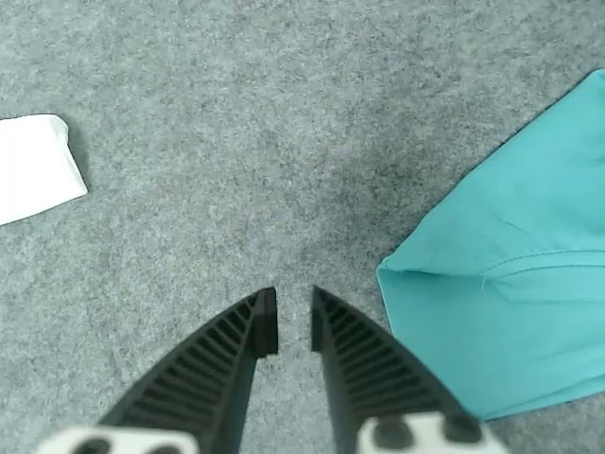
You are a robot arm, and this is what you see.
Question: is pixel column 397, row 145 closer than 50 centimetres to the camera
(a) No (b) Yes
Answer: b

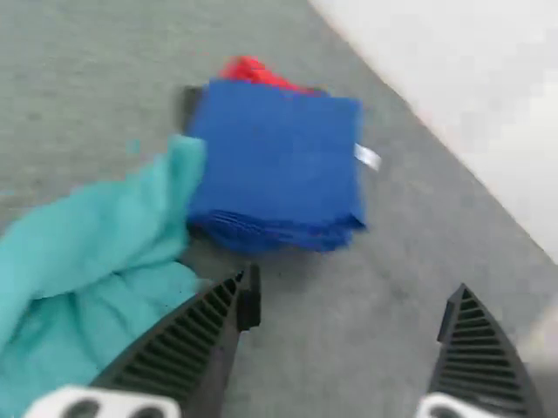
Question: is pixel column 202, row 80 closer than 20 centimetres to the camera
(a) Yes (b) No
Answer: b

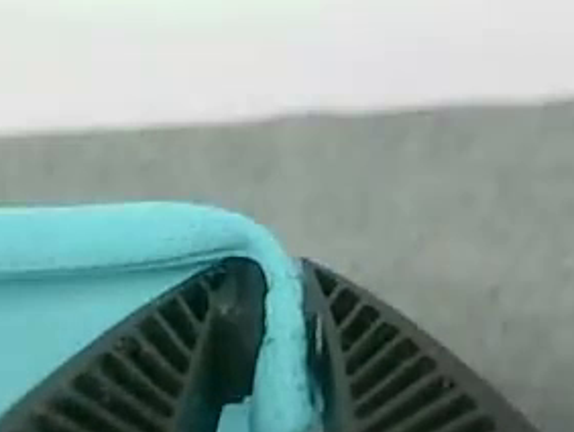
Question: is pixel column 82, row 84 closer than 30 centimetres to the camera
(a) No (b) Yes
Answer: a

